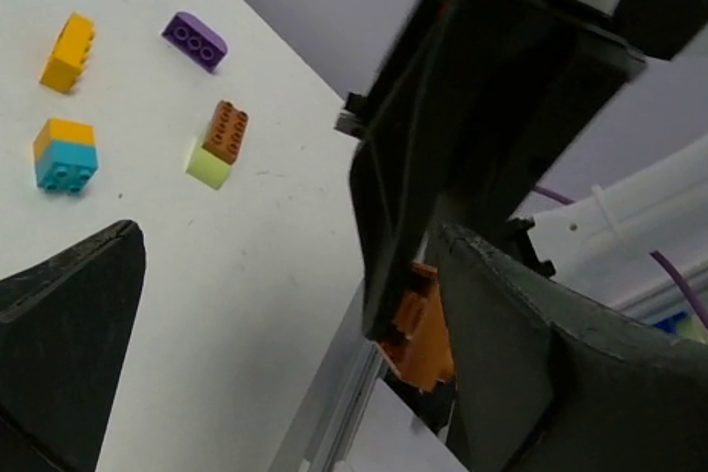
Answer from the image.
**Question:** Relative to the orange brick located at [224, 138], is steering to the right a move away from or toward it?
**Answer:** Away from.

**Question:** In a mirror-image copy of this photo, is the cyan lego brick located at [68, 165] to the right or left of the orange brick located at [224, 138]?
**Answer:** Right.

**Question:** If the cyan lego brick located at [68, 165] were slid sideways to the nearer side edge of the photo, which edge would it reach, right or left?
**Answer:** Left.

